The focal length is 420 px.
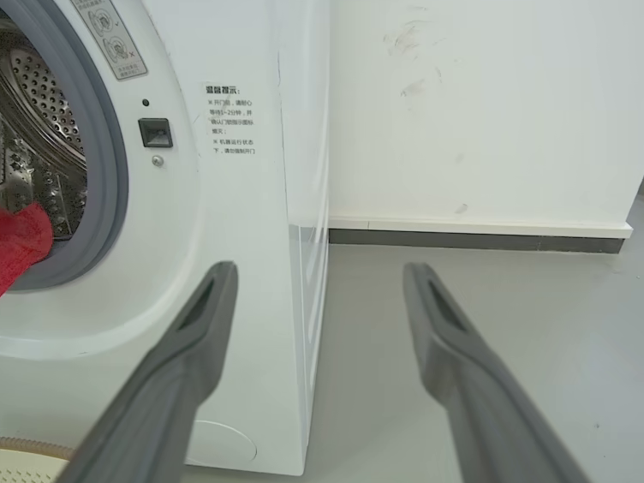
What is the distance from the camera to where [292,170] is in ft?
1.092

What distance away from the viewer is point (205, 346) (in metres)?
0.083

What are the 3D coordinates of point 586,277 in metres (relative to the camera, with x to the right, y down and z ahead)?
(0.591, 0.081, 0.937)

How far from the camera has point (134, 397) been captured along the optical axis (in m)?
0.069

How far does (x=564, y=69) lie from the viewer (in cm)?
79.8

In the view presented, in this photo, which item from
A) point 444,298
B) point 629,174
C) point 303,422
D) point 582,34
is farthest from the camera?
point 629,174

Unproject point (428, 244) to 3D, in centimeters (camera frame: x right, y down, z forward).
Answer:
(26.2, 0.6, 103.7)

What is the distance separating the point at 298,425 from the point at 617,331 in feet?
2.217

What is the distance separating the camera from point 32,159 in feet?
2.337

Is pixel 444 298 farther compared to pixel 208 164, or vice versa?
pixel 208 164

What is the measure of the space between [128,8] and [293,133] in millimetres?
135

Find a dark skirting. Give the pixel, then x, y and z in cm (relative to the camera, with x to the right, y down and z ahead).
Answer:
[479, 240], at (37.7, -0.4, 101.3)

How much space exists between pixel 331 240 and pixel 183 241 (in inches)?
28.35

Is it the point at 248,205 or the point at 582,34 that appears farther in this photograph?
the point at 582,34

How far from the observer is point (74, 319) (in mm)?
441

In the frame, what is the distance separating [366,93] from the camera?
0.870 m

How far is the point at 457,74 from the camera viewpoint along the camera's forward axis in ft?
2.721

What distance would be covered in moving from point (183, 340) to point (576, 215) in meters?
1.068
